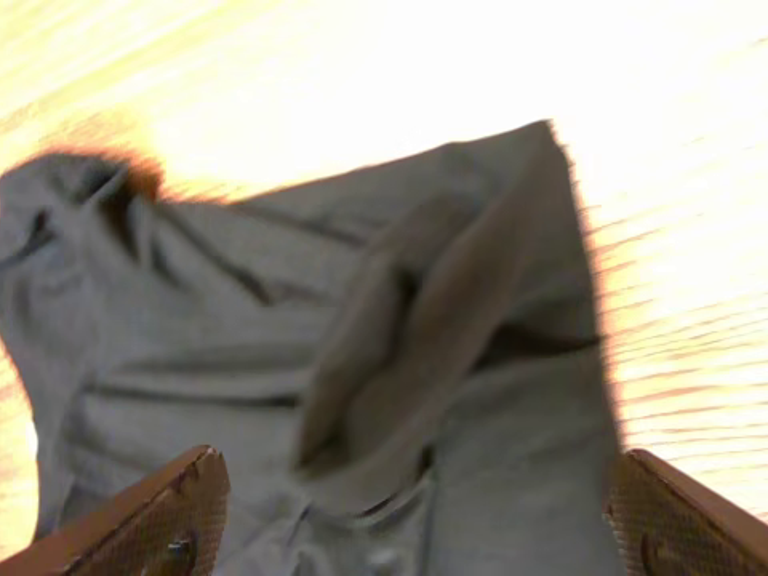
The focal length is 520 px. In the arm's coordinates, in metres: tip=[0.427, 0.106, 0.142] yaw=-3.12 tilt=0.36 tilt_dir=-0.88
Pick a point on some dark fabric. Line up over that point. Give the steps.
Dark fabric: at (335, 327)
Spot straight below the gripper: (491, 318)
Offset right in the picture ≈ -0.073 m
Offset up in the picture ≈ -0.008 m
Picture right, in the arm's axes = (cos(yaw), sin(yaw)) = (cos(-3.12), sin(-3.12)) = (-1.000, -0.022)
Picture up, in the arm's axes = (-sin(yaw), cos(yaw)) = (0.022, -1.000)
Move = offset right × picture right + offset up × picture up = -0.073 × (-1.000, -0.022) + (-0.008) × (0.022, -1.000) = (0.073, 0.010) m
Goal = tip + move = (0.427, 0.106) + (0.073, 0.010) = (0.500, 0.116) m
Distance to move = √(0.073² + 0.010²) = 0.074 m
Lined up before the move (within 0.02 m)? 0.074 ≥ 0.02, so no
